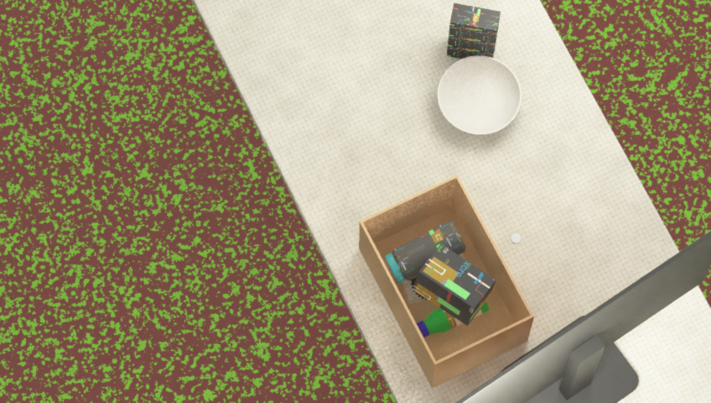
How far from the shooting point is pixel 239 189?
5.725 m

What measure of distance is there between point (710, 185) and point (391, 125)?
1.222 m

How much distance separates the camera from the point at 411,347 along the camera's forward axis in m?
4.622

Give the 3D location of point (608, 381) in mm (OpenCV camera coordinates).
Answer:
(466, 331, 4603)

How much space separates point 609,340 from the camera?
4489 millimetres

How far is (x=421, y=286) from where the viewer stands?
14.764 ft

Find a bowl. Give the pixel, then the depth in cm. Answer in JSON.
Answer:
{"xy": [480, 95], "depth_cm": 478.5}

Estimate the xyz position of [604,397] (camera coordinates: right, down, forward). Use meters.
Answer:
(0.457, 0.360, 4.594)

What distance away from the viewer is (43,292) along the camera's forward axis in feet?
18.525

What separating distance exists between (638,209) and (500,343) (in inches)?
15.89

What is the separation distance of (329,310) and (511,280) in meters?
1.192

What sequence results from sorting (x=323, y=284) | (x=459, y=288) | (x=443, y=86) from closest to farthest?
1. (x=459, y=288)
2. (x=443, y=86)
3. (x=323, y=284)

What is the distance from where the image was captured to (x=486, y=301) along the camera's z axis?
183.38 inches

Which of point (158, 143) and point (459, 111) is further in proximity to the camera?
point (158, 143)

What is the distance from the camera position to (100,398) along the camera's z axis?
5570mm

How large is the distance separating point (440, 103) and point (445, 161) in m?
0.111

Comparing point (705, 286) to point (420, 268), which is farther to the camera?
point (705, 286)

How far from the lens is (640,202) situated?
15.495ft
